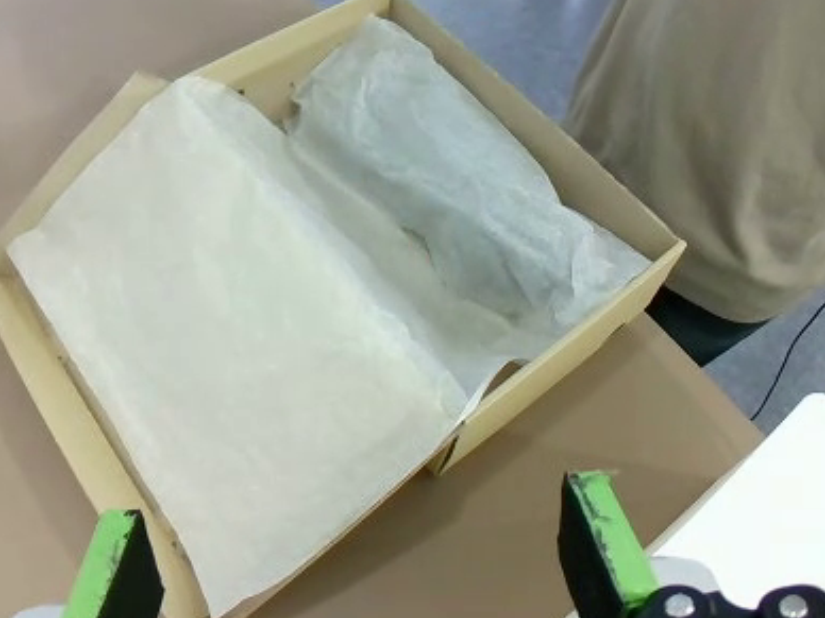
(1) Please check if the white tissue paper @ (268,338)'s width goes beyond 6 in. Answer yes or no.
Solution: yes
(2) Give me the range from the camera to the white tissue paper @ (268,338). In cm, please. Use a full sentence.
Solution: Along the camera's viewing axis, the white tissue paper @ (268,338) is 47.5 cm out.
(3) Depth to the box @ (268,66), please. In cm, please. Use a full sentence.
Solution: The camera sees the box @ (268,66) at a depth of 60.0 cm.
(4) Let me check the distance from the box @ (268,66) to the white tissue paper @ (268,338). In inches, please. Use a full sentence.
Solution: The direct distance between the box @ (268,66) and the white tissue paper @ (268,338) works out to 9.4 in.
